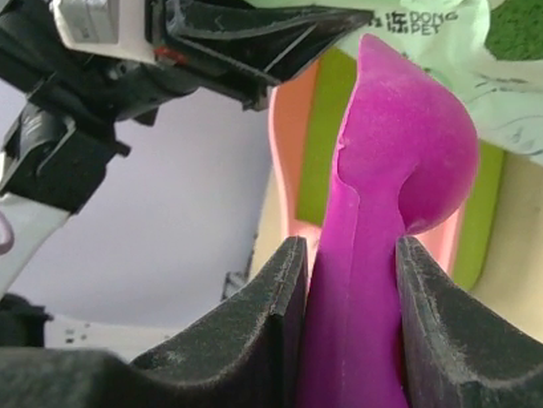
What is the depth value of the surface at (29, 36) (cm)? 37.4
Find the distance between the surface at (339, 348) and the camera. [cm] 11.0
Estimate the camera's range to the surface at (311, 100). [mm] 724
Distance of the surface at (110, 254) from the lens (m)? 0.958
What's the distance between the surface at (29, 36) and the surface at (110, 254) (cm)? 62.0
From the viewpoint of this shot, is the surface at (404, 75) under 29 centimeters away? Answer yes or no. yes
